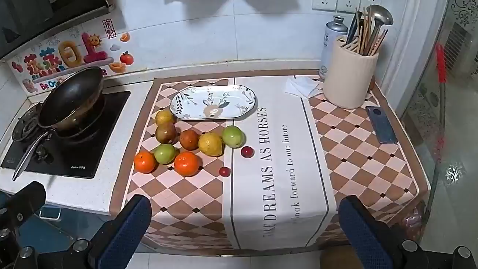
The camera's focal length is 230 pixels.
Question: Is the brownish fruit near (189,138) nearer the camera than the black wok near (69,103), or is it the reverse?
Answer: brownish fruit

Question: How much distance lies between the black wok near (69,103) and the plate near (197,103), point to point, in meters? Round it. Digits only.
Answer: 0.55

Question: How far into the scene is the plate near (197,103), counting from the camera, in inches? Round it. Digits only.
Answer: 29

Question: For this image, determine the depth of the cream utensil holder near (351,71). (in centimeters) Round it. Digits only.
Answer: 61

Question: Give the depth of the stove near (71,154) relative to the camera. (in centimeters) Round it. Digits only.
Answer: 63

